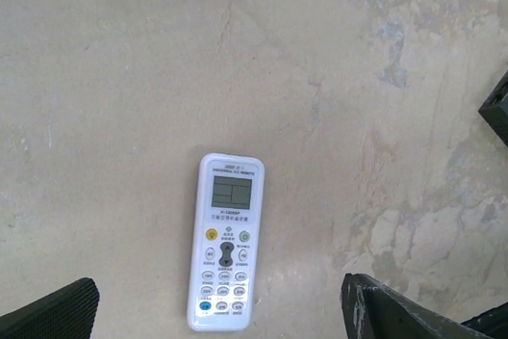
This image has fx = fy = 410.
Prompt: If the gripper moves 2 in in the direction it points, is it still short of the remote control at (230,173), or not? Write 1 for yes and 0 for no.
Response: 1

